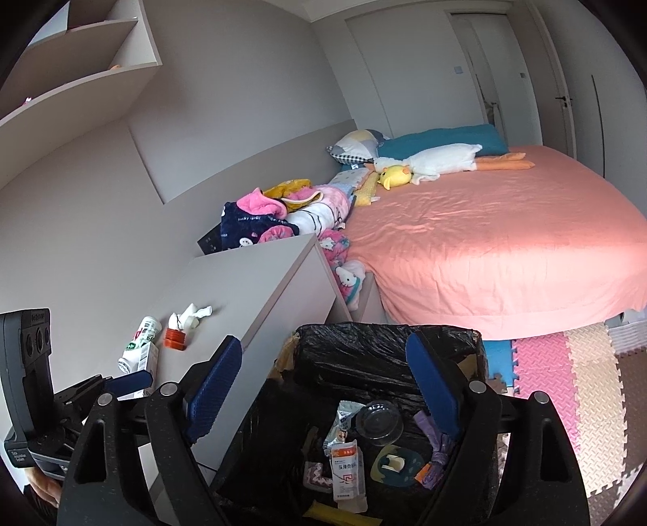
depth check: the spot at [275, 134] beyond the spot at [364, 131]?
no
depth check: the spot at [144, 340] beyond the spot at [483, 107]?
no
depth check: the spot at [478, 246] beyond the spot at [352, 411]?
yes
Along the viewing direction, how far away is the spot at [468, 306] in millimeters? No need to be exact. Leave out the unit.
817
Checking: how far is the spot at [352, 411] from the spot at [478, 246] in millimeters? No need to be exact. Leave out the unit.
691
